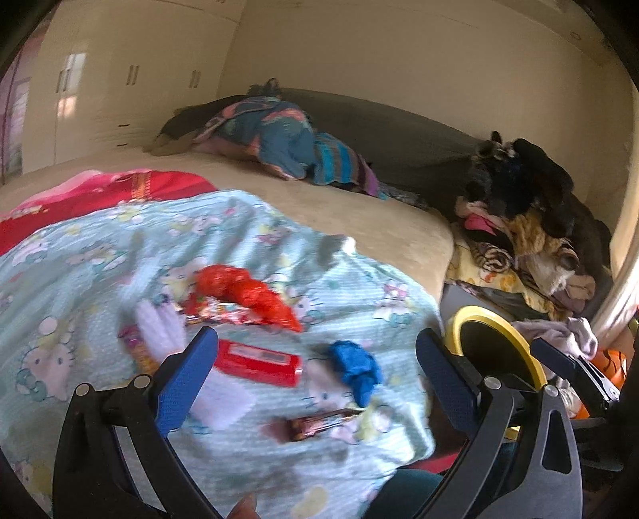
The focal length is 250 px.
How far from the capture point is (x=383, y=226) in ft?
2.685

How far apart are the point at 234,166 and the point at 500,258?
134.2cm

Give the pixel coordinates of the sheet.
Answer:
[80, 256]

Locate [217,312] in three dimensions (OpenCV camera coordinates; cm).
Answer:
(-11.6, 5.8, 26.4)

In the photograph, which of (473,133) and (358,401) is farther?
(473,133)

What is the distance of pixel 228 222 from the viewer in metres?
0.501

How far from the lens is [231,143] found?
120.9cm

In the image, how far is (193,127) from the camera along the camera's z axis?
1174 mm

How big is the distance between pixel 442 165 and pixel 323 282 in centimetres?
141.5

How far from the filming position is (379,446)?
0.186 meters

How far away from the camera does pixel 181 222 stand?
452mm

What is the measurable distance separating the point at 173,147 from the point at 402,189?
148.3cm

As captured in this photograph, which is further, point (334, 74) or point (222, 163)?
point (334, 74)

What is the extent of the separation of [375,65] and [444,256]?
1749 mm

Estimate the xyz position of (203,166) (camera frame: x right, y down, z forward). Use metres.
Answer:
(-0.541, -0.455, 1.008)

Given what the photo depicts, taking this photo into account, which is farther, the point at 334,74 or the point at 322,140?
the point at 334,74

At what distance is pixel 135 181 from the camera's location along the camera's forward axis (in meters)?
0.496

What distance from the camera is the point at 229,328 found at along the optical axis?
0.862 ft
